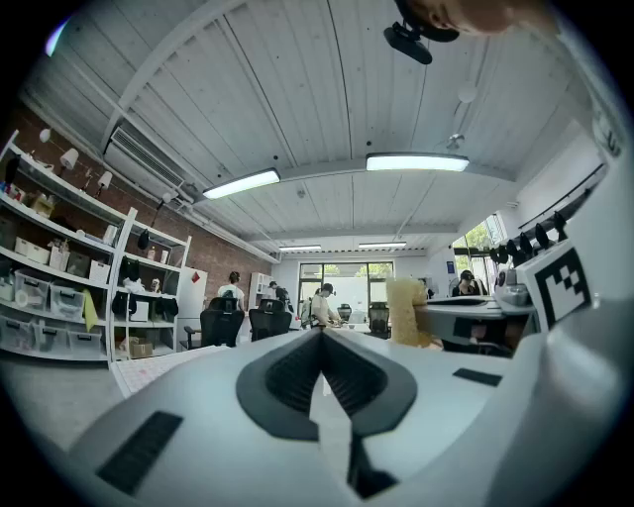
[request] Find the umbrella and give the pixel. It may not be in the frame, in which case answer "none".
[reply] none
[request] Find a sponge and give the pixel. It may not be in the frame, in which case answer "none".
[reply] (406, 310)
